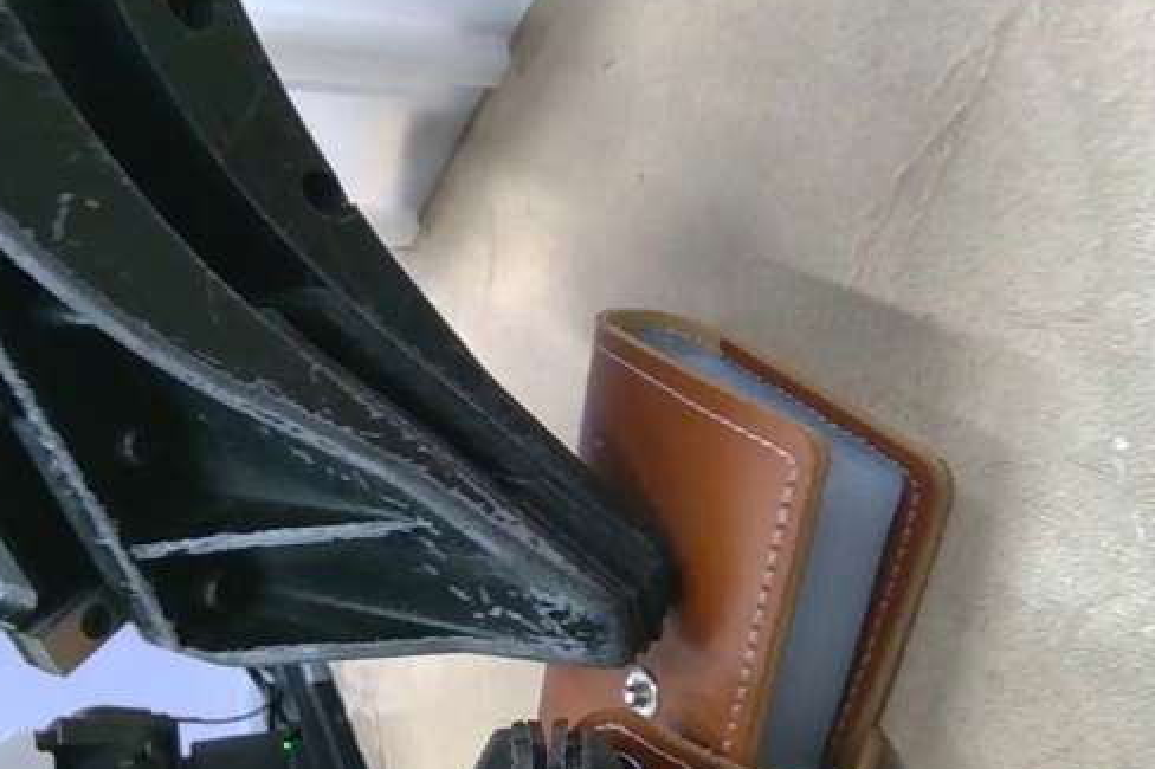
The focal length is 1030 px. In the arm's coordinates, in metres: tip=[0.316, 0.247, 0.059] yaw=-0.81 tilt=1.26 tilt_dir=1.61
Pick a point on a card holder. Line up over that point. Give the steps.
Card holder: pixel (741, 557)
Where the gripper would land: (822, 661)
Gap right in the image ≈ 0.014 m (measured parallel to the ground, though from here the point appears left of the landing spot)
Gap up in the image ≈ 0.021 m
Image right, in the arm's axes = (cos(yaw), sin(yaw)) = (cos(-0.81), sin(-0.81)) = (0.689, -0.724)
Image up, in the arm's axes = (-sin(yaw), cos(yaw)) = (0.724, 0.689)
Move = gap right × image right + gap up × image up = 0.014 × (0.689, -0.724) + 0.021 × (0.724, 0.689) = (0.025, 0.004) m
Target = tip + move = (0.316, 0.247) + (0.025, 0.004) = (0.341, 0.251) m
Distance to move = √(0.025² + 0.004²) = 0.025 m
Lined up already (within 0.02 m)? 0.025 ≥ 0.02, so no
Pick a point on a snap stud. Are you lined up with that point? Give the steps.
Snap stud: pixel (637, 689)
Where the gripper would land: (822, 661)
Gap right in the image ≈ -0.008 m
Gap up in the image ≈ -0.004 m
Image right, in the arm's axes = (cos(yaw), sin(yaw)) = (cos(-0.81), sin(-0.81)) = (0.689, -0.724)
Image up, in the arm's axes = (-sin(yaw), cos(yaw)) = (0.724, 0.689)
Move = gap right × image right + gap up × image up = -0.008 × (0.689, -0.724) + (-0.004) × (0.724, 0.689) = (-0.008, 0.003) m
Target = tip + move = (0.316, 0.247) + (-0.008, 0.003) = (0.308, 0.250) m
Distance to move = √((-0.008)² + 0.003²) = 0.009 m
Lined up (within 0.02 m)? 0.009 < 0.02, so yes
